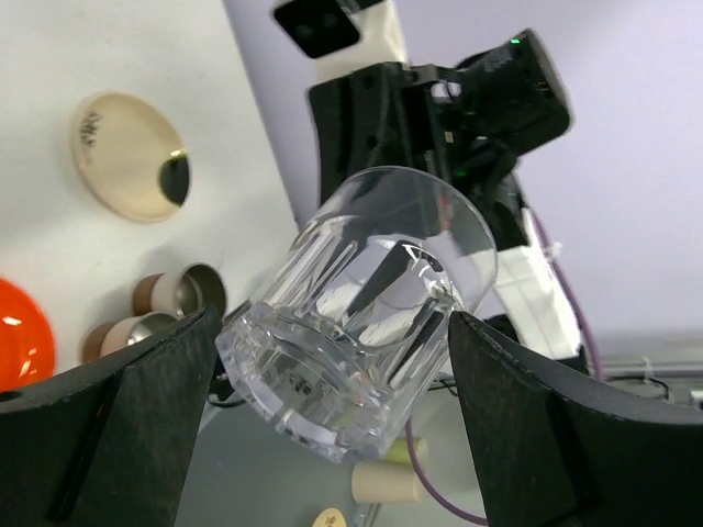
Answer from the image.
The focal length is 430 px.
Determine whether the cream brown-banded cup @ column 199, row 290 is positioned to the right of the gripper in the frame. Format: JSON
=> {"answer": false}
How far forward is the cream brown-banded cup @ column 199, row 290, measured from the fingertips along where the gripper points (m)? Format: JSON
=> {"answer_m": 0.223}
